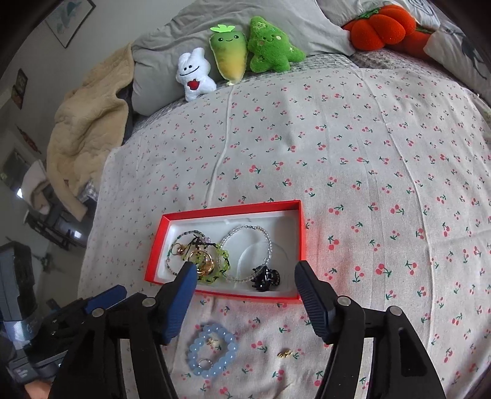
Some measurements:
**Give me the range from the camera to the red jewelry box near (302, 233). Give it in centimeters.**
16.0 centimeters

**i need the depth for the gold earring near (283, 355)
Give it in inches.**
6.0 inches

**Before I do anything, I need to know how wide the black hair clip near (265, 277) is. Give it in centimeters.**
2.5 centimeters

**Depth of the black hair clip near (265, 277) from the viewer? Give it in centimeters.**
15.7 centimeters

